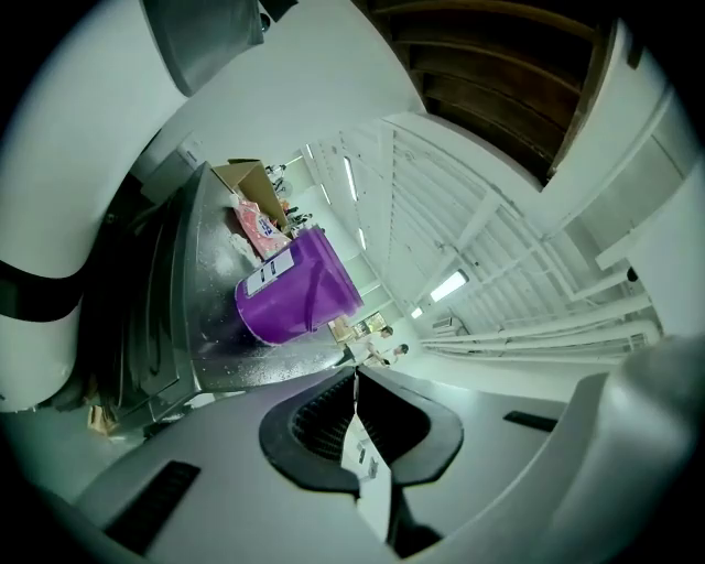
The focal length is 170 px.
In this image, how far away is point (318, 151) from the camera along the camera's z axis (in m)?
3.462

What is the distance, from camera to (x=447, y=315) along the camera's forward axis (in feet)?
10.720

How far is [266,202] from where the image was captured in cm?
93.3

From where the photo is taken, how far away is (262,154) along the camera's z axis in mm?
1004

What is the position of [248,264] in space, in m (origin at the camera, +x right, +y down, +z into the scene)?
(-0.216, -0.043, 0.317)

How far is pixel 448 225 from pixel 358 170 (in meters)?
2.389

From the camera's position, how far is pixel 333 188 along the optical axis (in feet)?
13.184

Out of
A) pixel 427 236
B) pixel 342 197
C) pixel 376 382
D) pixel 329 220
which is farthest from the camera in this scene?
pixel 329 220

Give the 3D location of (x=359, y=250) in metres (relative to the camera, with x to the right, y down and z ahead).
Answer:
(0.253, -1.018, 4.810)

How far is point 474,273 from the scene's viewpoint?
1783mm

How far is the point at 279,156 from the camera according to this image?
1097mm

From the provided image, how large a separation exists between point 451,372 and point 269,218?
11.510 ft

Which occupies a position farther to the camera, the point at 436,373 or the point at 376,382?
the point at 436,373

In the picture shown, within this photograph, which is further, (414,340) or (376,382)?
(414,340)

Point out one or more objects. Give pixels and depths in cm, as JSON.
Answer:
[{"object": "purple bucket", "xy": [294, 289], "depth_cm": 21.2}]

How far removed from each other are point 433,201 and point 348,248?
2983mm

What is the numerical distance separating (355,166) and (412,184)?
173.9cm

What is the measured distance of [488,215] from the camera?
1232mm
